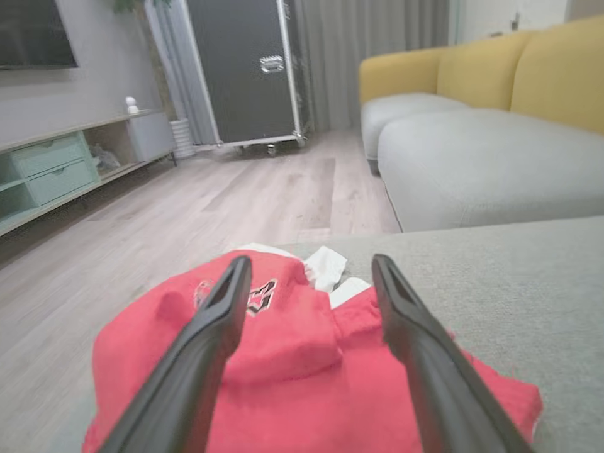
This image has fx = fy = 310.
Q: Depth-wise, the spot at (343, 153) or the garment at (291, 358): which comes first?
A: the garment at (291, 358)
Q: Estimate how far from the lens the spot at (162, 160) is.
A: 3.06m
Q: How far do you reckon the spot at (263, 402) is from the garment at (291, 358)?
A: 0.03m
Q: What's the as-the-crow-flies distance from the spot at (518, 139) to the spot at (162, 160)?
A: 3.02m
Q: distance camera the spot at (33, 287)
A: 1.19m
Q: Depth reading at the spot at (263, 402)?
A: 0.16m
